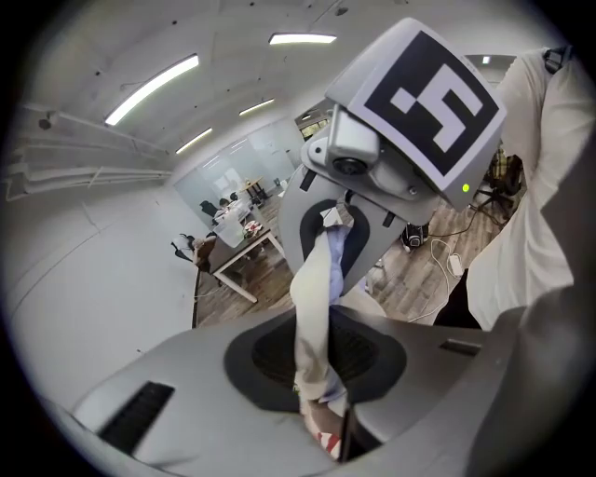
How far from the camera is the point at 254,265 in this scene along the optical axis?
2255 mm

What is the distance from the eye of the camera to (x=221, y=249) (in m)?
1.507

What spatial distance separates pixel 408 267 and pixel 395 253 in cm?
20.0

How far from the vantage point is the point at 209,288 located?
2382mm

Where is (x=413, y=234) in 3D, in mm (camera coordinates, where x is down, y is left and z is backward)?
(-16, -968, -1133)

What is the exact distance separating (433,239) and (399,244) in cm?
36.0

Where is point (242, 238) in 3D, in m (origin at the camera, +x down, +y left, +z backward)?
(0.030, 0.688, -1.400)

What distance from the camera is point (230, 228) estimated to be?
131.6 centimetres

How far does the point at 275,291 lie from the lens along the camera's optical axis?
173.6 cm

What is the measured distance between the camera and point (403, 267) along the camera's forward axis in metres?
1.166

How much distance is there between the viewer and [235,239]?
4.480ft

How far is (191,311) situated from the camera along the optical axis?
6.284 ft

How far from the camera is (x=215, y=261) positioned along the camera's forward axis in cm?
137.2

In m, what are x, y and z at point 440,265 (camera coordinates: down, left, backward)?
(0.263, -1.189, -0.999)
